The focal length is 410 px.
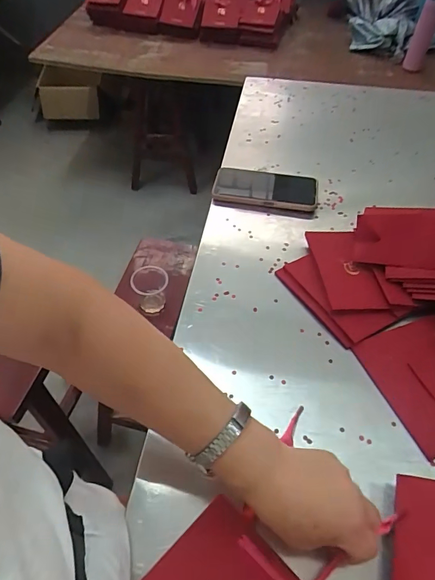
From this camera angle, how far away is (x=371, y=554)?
0.31 meters

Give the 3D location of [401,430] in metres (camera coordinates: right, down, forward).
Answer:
(0.192, 0.147, 0.426)

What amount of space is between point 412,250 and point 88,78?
1.92 m

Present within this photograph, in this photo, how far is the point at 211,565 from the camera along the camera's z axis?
0.34 meters

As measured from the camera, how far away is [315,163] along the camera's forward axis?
72.7 cm

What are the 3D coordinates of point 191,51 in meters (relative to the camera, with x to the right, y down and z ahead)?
(-0.102, -0.938, 1.599)

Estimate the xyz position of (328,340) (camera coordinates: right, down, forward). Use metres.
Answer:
(0.134, 0.061, 0.491)

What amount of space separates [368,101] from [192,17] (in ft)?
4.43

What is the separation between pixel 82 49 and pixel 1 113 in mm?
827

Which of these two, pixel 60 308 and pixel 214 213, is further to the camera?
pixel 214 213

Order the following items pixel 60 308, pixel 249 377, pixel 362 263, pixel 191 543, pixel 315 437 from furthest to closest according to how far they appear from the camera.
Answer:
pixel 362 263
pixel 249 377
pixel 315 437
pixel 191 543
pixel 60 308

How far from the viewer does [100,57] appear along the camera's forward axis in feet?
5.18

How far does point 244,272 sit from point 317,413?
0.21 meters

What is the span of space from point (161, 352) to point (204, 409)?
0.177ft

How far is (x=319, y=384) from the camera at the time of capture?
1.491ft

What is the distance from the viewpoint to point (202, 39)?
5.578ft

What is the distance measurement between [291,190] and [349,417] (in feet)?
1.27

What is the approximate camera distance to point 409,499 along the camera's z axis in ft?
1.17

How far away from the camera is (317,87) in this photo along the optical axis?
35.22 inches

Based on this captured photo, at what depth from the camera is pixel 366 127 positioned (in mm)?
791

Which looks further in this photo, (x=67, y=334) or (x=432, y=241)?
(x=432, y=241)

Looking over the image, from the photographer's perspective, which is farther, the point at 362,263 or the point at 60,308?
the point at 362,263

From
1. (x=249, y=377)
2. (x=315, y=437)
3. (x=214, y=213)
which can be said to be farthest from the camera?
(x=214, y=213)
